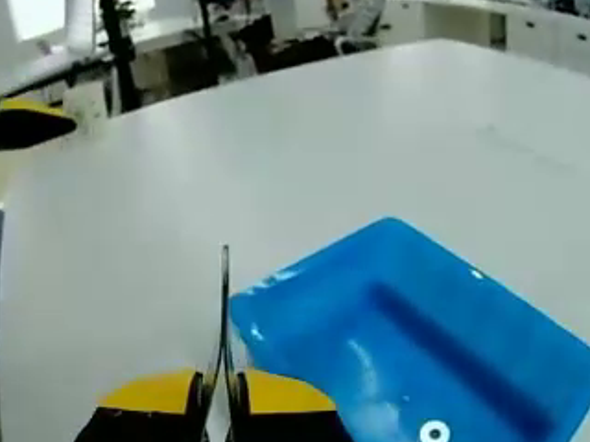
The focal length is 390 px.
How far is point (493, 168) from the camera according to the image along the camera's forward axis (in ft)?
1.286

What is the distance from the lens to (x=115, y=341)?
0.232 metres

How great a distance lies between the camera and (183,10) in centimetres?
369.8

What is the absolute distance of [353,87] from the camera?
65.0 cm

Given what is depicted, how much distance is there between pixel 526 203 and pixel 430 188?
10.3cm

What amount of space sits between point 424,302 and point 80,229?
315 mm

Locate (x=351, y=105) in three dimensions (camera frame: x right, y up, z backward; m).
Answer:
(0.090, 0.173, -0.574)

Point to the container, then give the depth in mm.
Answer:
(413, 347), 221 mm

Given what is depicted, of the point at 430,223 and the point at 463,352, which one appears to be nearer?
the point at 463,352

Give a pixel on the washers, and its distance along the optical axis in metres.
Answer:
(432,435), 0.171 metres

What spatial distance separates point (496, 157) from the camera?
1.357ft

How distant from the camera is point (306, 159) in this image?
435mm

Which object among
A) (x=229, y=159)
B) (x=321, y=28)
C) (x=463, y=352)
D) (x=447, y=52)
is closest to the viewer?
(x=463, y=352)

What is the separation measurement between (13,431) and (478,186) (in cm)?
43.4

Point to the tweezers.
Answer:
[224, 308]

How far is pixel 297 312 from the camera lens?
222mm

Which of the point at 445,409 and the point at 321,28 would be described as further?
the point at 321,28

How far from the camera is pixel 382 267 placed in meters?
0.250

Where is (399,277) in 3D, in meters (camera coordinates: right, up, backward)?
(0.069, -0.037, -0.246)

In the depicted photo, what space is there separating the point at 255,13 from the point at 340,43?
56.0 cm
